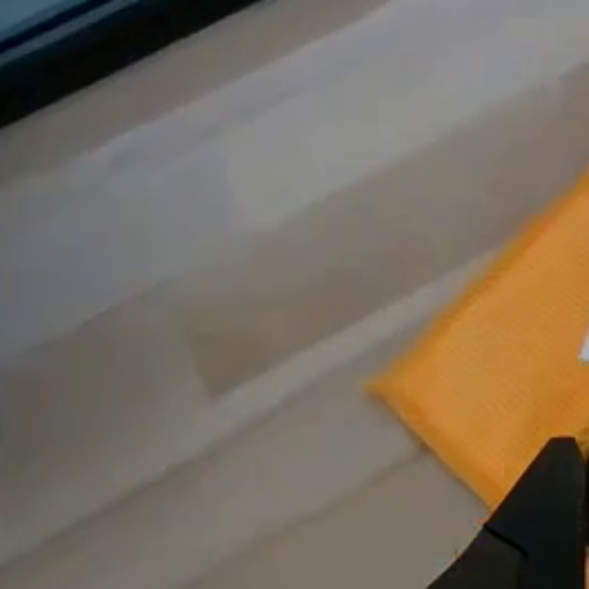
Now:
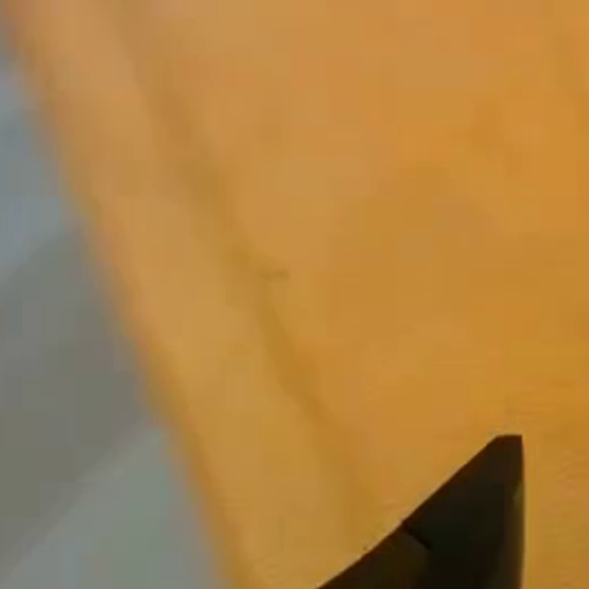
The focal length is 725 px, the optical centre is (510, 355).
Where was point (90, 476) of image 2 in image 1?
out of view
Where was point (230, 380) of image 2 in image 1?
out of view
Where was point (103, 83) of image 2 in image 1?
out of view
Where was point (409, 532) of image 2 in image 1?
on the gripper
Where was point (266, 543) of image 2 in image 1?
out of view
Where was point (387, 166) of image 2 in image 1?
out of view
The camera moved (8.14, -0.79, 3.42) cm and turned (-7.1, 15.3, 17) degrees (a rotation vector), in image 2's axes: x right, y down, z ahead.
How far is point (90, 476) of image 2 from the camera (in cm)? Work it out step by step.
Match in image 1: out of view, so can't triangulate
Estimated depth ≈ 14.6 cm
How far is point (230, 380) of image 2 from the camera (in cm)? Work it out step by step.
Match in image 1: out of view, so can't triangulate
Estimated depth ≈ 15.3 cm
